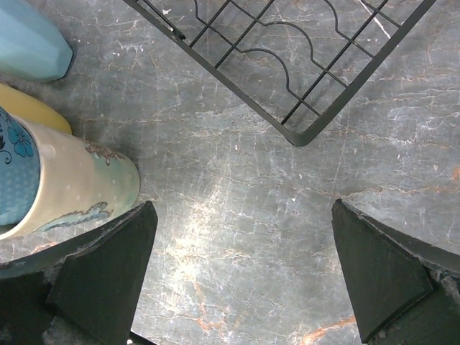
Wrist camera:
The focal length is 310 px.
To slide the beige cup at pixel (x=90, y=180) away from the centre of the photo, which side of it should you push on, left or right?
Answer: Right.
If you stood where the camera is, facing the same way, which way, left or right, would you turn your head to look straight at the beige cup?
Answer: Left.
